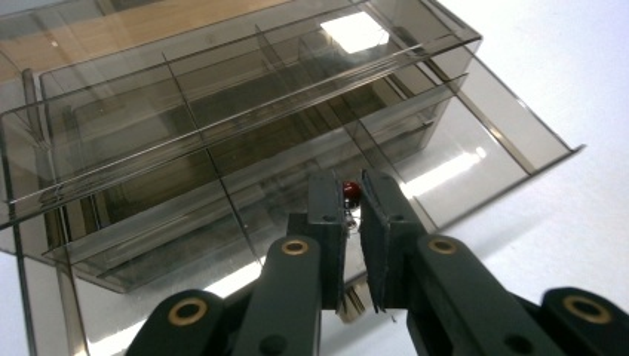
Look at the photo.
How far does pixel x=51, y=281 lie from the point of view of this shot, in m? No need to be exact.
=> About 0.13 metres.
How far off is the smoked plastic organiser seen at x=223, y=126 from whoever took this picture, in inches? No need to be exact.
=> About 6 inches.
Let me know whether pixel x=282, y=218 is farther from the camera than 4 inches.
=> Yes.
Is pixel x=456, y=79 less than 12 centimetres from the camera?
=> No.
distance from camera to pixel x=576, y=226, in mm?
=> About 229 millimetres.
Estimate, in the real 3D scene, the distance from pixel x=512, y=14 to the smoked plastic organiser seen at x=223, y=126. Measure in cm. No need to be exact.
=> About 37 centimetres.
